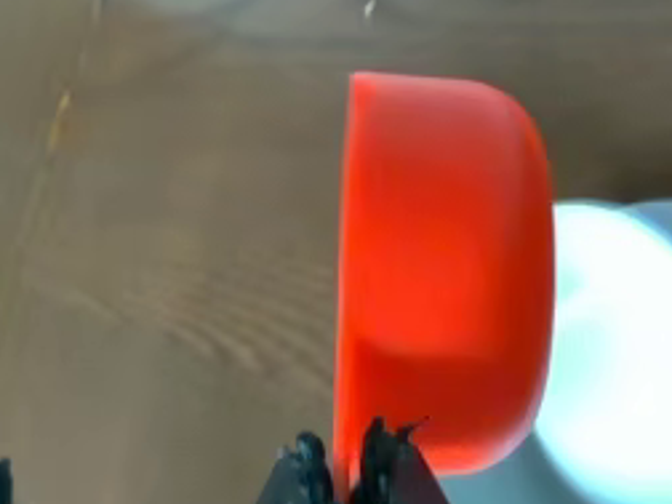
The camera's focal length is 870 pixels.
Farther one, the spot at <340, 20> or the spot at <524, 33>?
The spot at <340, 20>
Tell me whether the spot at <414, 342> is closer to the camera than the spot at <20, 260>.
Yes
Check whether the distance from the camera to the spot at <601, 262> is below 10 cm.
No
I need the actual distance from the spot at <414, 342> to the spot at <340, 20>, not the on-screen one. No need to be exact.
49 cm
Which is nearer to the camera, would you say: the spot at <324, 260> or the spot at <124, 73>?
The spot at <324, 260>
